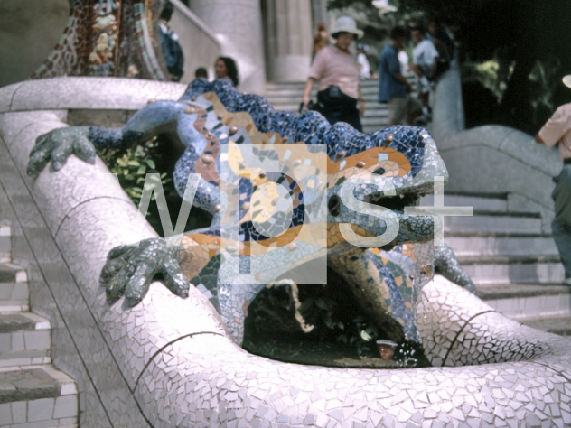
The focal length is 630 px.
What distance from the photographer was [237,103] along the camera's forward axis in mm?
4664

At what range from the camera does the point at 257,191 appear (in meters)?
4.00

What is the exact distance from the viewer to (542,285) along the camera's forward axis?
6.12 meters

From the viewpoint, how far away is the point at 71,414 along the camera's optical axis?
336 cm

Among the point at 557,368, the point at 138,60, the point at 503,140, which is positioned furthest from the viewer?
the point at 503,140

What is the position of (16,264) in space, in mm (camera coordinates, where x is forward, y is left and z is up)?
(4466, 1903, -355)

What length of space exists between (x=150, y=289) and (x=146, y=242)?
0.82 ft

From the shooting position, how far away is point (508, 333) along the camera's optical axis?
11.5ft

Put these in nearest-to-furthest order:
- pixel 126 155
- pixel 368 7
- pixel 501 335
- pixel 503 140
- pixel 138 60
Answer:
pixel 501 335, pixel 126 155, pixel 138 60, pixel 503 140, pixel 368 7

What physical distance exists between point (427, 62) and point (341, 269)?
6.79 m

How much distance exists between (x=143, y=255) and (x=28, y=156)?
1.81 meters

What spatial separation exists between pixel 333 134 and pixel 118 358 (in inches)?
66.9

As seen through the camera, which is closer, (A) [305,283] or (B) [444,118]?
(A) [305,283]

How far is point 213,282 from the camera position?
11.9 ft

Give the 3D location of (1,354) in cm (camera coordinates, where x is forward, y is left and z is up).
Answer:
(359, 162, -80)

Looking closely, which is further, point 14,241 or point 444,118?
point 444,118

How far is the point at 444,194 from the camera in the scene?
6995 millimetres

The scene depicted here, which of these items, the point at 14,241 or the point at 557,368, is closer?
the point at 557,368

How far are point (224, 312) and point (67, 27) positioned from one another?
3741mm

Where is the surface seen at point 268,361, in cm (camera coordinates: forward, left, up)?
(261, 7, -61)

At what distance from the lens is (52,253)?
385 centimetres

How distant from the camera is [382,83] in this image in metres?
8.76

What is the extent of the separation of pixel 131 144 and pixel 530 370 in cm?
345
